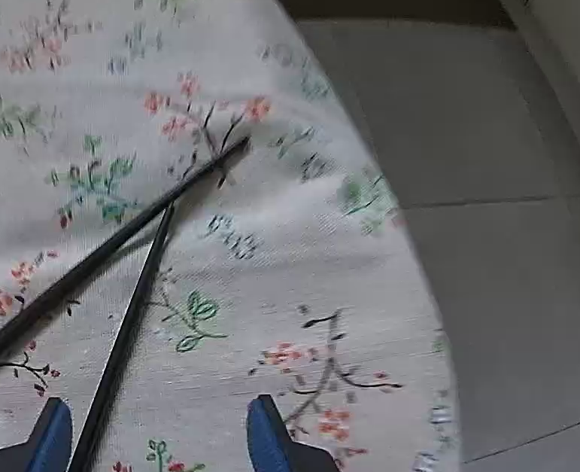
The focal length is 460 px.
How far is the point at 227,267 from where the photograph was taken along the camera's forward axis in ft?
0.556

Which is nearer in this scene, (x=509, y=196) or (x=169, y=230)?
(x=169, y=230)

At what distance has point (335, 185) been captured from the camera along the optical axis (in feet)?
0.622

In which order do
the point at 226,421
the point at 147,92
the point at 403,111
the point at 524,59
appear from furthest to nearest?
the point at 524,59
the point at 403,111
the point at 147,92
the point at 226,421

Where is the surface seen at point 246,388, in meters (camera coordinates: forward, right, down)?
(0.153, -0.014, 0.052)

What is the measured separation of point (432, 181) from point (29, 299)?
515mm

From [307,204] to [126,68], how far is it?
107mm

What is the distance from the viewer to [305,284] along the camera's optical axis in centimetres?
17.0

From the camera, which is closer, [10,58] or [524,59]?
[10,58]

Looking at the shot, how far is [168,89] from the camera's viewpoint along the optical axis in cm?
19.8

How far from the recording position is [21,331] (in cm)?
15.1

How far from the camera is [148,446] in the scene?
142mm

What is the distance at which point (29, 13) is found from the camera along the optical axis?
0.695ft

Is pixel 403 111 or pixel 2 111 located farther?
pixel 403 111

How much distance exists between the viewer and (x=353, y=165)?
200 mm

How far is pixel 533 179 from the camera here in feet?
1.972

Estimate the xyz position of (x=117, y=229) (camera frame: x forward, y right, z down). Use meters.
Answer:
(0.174, -0.067, -0.003)

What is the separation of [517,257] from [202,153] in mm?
502

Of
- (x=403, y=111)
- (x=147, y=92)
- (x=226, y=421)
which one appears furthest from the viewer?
(x=403, y=111)

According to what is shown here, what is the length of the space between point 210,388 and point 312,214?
0.077 meters

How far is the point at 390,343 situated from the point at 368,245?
3.8 cm

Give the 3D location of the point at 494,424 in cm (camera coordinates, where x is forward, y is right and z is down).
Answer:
(48.0, 25.6, 20.4)

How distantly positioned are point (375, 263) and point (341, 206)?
26 mm
